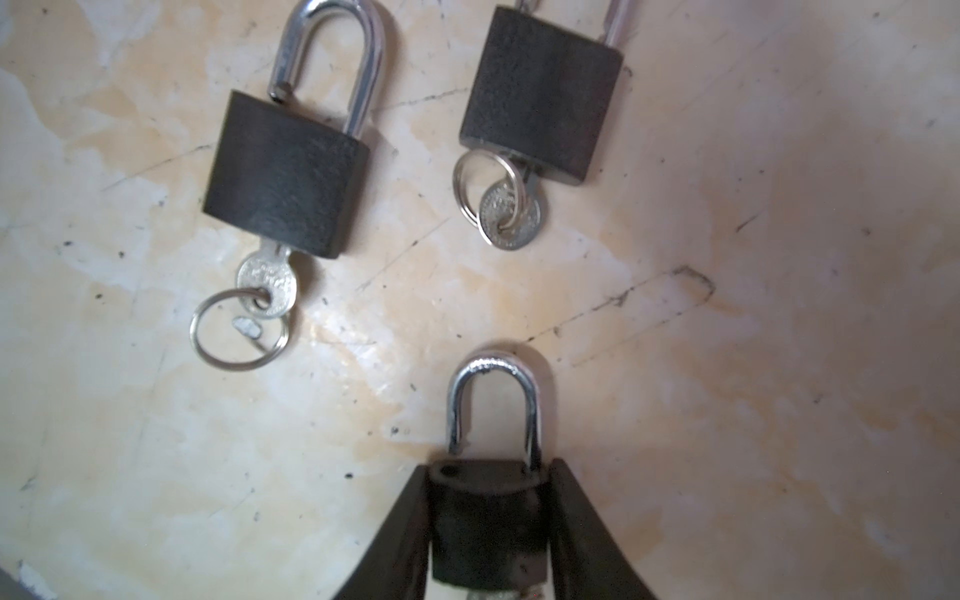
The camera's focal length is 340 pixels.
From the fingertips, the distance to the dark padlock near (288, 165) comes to 0.091 m.
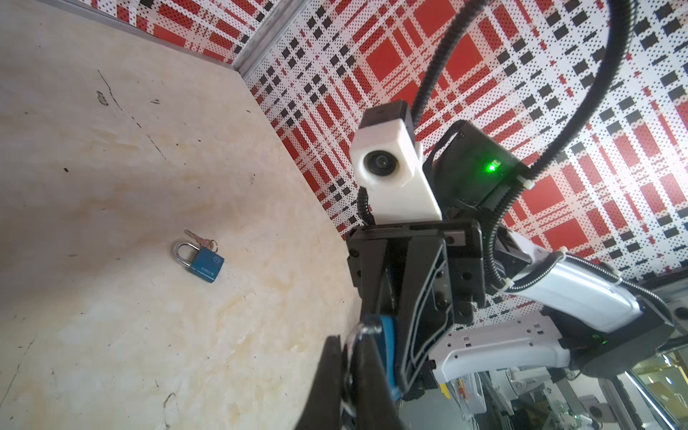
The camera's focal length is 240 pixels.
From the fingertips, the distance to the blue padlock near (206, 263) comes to 0.302 m.
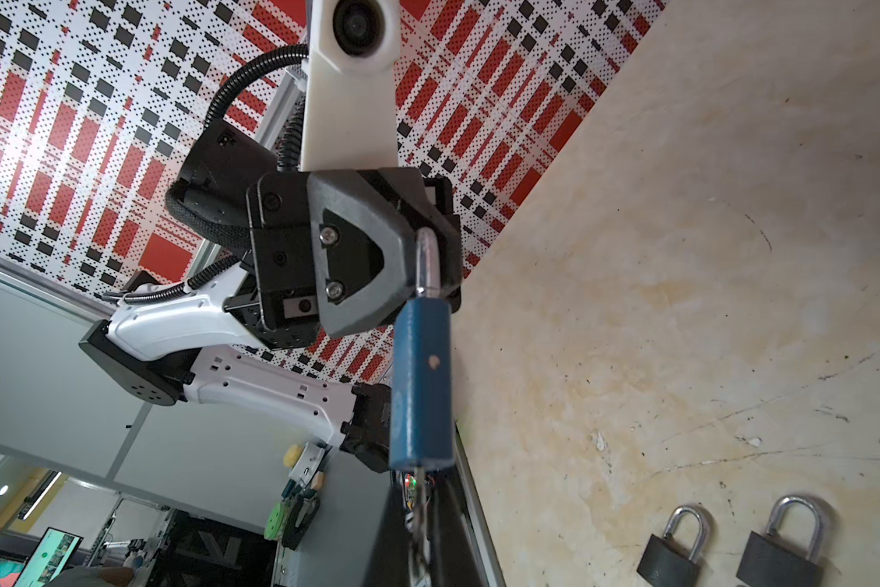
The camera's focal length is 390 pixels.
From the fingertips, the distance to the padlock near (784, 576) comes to 0.267 m.
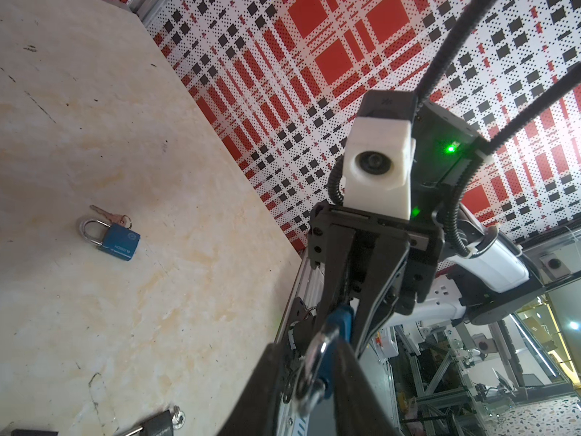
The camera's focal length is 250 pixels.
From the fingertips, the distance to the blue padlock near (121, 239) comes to 0.318 m.
